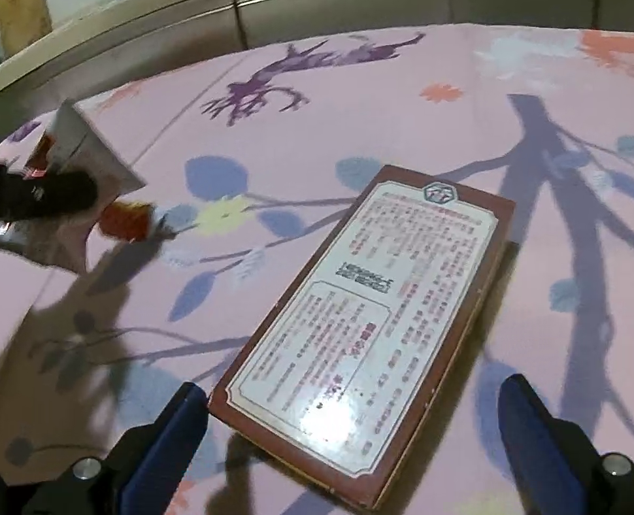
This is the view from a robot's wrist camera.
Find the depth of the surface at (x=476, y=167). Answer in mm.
Roughly 191mm.
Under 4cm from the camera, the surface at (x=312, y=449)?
no
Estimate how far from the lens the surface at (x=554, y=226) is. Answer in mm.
Roughly 154mm from the viewpoint.
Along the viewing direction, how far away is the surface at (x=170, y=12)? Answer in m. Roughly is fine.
Around 0.56m.
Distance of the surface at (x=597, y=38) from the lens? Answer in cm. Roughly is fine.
I'd say 33cm.
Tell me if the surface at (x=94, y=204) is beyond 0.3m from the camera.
no
